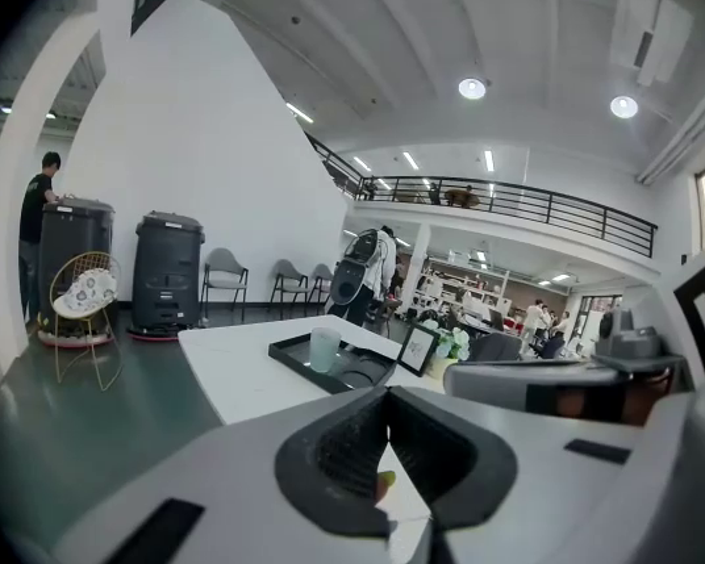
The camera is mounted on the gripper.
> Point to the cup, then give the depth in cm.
(x=325, y=347), 48 cm
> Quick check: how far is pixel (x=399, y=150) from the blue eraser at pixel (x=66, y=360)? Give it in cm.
Not found
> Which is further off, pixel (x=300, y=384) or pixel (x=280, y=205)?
Pixel (x=280, y=205)
